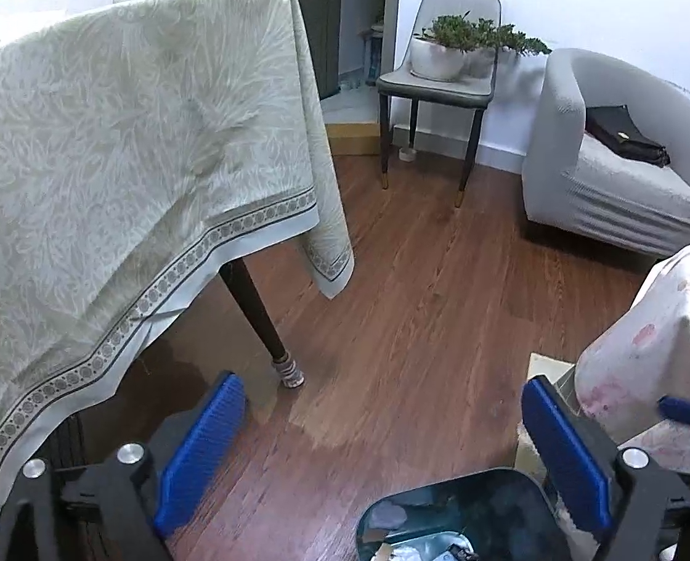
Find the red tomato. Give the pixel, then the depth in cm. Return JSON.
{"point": null, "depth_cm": null}

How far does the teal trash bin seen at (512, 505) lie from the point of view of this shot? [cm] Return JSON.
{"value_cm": 39.8}

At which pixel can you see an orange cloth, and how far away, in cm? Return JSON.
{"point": null, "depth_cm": null}

